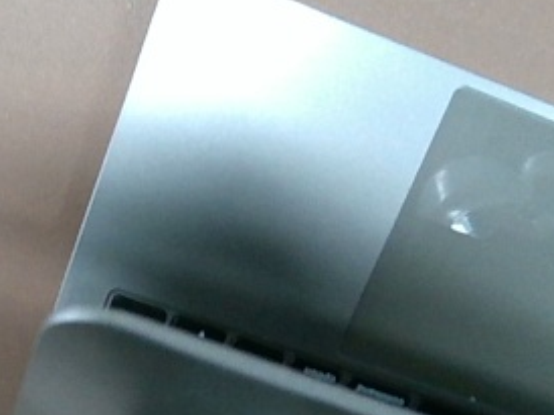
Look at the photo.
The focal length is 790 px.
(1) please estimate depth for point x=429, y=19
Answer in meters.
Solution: Roughly 0.230 m
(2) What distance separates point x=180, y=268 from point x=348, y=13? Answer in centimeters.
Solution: Roughly 8.4 cm
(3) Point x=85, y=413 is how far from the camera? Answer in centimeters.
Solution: Roughly 20.2 cm
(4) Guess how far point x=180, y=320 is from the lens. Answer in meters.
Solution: Roughly 0.229 m
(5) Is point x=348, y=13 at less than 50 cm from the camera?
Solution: Yep
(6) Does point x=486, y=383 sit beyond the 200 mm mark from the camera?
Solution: Yep
